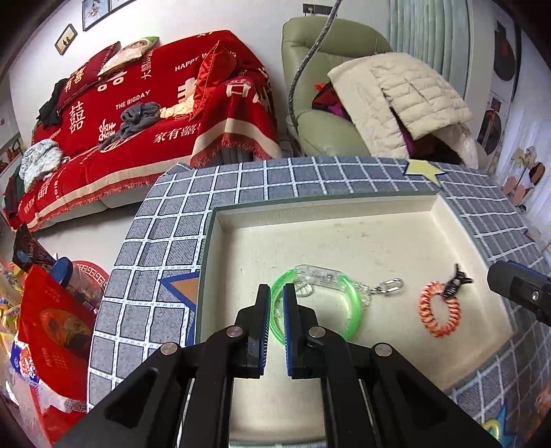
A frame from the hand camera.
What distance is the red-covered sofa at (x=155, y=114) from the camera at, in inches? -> 36.2 inches
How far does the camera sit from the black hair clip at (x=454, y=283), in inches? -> 6.0 inches
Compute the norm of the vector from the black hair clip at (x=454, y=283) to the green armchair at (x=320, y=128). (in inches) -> 22.6 inches
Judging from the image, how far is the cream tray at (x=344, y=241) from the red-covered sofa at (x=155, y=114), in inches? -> 49.5 inches
